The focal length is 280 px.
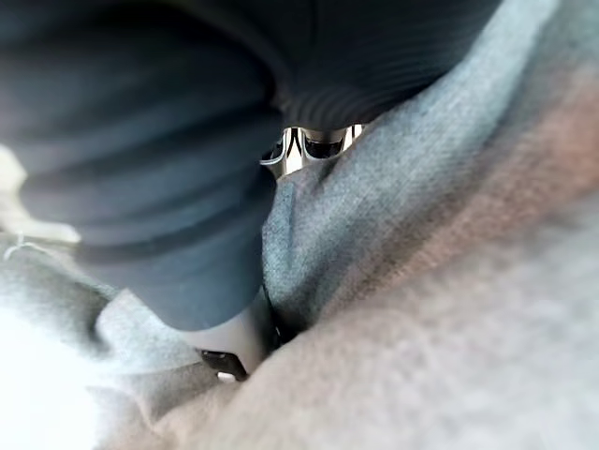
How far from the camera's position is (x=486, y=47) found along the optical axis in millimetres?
60

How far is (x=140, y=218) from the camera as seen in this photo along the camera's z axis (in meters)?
0.045

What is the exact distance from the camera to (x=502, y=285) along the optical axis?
0.125 ft

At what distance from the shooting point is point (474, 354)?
0.116 feet

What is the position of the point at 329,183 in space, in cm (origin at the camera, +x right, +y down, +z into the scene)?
(1.0, -1.4, 7.3)

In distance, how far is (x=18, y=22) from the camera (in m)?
0.026

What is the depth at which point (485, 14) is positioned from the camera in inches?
1.89

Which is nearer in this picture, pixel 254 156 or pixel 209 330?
pixel 254 156

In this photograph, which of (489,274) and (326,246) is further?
(326,246)

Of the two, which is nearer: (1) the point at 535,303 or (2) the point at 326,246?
(1) the point at 535,303

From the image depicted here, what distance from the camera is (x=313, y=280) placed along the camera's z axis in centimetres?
7.6

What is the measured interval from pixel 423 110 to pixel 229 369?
82mm

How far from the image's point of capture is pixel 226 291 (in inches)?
2.45

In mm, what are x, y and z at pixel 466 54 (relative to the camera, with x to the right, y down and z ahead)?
(36, -38, 58)

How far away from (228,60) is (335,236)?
0.153 ft

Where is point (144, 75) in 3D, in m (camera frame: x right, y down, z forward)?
(-0.017, -0.018, 0.032)

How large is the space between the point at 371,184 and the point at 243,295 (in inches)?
1.59

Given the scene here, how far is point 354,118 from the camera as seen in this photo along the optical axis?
6.7 centimetres

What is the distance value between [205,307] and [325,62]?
0.054 meters

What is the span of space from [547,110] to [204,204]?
0.223 ft

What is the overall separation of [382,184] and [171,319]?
5.9 centimetres
